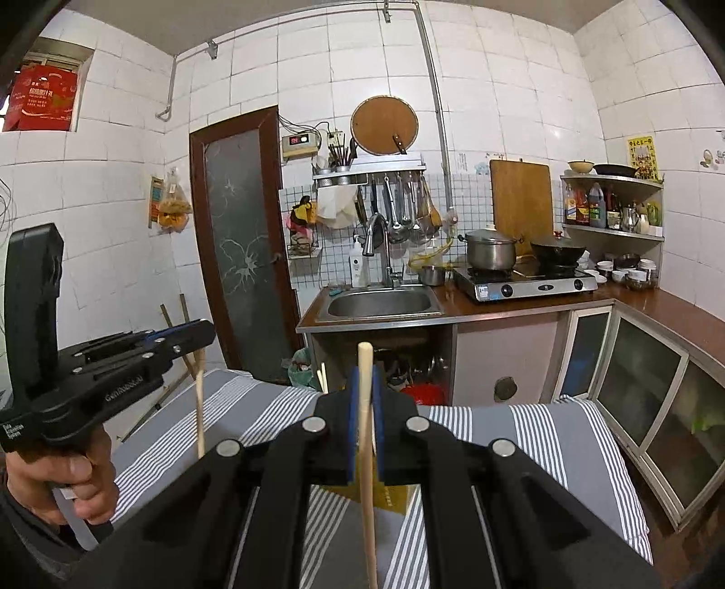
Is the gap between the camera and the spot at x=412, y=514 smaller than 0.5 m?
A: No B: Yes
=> B
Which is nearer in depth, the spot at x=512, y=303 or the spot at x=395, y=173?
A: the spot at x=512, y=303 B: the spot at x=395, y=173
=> A
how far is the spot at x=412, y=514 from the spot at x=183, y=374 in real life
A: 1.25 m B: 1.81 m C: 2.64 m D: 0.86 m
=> B
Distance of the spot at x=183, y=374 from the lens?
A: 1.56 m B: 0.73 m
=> A
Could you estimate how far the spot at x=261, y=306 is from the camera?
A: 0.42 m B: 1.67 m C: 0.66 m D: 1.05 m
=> B
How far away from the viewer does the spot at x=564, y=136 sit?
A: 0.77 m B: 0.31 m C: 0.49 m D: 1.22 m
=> D
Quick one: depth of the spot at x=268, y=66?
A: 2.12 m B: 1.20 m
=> B
